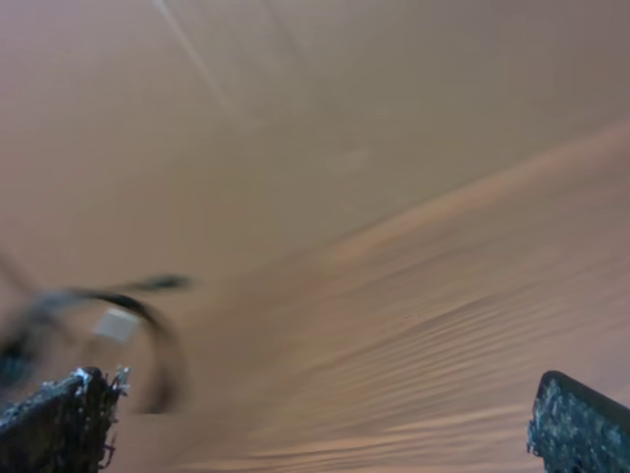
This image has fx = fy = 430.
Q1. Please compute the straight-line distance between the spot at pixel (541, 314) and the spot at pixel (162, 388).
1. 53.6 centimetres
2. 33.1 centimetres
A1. 1

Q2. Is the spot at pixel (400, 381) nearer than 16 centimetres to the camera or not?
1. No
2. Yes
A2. 1

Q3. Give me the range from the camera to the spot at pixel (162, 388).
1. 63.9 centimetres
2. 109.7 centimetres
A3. 1

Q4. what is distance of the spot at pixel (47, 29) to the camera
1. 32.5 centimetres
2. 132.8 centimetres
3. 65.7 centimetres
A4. 3

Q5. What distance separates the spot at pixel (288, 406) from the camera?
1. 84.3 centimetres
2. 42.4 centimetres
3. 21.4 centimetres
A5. 2

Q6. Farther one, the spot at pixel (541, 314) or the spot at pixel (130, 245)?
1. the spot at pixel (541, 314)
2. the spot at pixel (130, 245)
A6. 2

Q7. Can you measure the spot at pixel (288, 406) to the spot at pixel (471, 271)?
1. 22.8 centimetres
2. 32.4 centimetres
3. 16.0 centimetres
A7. 1

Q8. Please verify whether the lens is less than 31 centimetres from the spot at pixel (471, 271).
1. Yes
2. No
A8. 2

